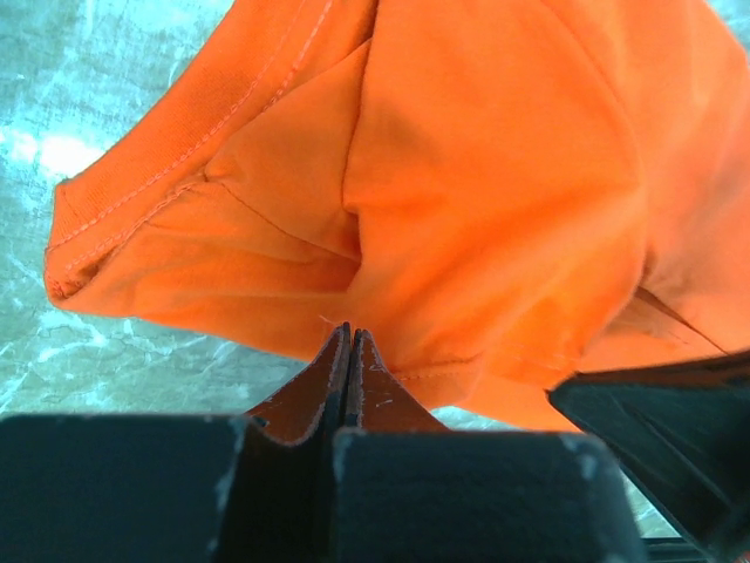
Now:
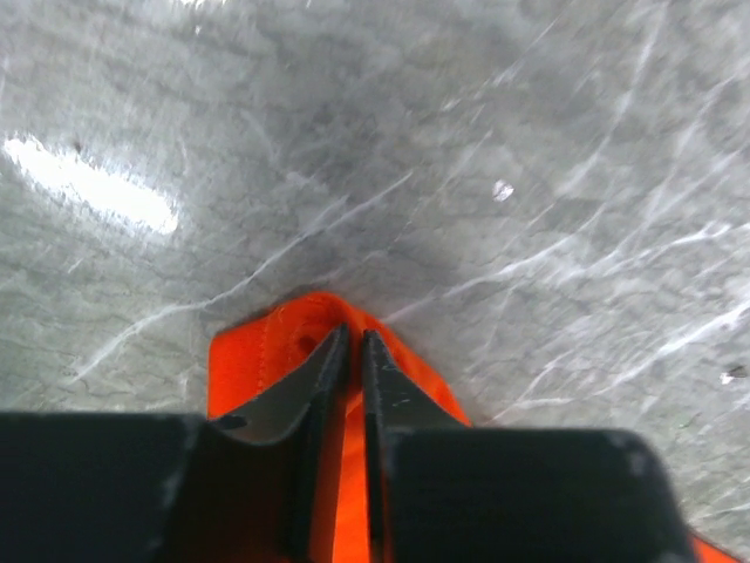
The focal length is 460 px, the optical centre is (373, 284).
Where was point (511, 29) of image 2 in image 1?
out of view
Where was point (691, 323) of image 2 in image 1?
out of view
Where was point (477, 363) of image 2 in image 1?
out of view
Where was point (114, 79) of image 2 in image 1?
out of view
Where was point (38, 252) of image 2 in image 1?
out of view
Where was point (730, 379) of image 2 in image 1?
out of view
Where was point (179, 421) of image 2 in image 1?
on the gripper
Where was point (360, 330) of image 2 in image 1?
moved
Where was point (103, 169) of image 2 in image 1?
out of view
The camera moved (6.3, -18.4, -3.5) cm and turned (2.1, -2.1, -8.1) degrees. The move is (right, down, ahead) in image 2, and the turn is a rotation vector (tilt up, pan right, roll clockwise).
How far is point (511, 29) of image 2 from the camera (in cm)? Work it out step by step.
Match in image 1: out of view, so can't triangulate
Depth by eye: about 13.5 cm
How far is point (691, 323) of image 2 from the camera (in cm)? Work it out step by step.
Match in image 1: out of view, so can't triangulate
Depth by eye: about 20.9 cm
